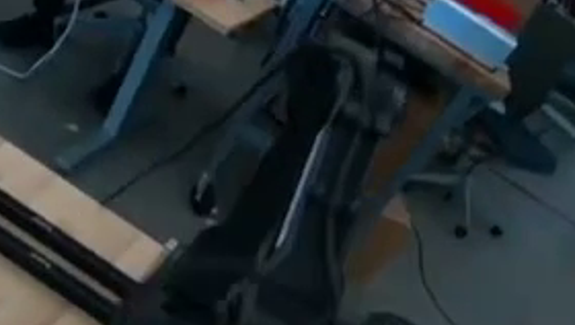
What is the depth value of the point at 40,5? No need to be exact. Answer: The range from the camera to the point at 40,5 is 2.91 m.
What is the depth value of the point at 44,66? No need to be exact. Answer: The range from the camera to the point at 44,66 is 2.92 m.
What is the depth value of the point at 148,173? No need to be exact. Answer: The range from the camera to the point at 148,173 is 2.60 m.
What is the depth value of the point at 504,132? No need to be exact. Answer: The range from the camera to the point at 504,132 is 3.92 m.
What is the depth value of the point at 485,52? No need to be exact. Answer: The range from the camera to the point at 485,52 is 2.25 m.
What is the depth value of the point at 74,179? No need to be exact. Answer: The range from the camera to the point at 74,179 is 2.33 m.
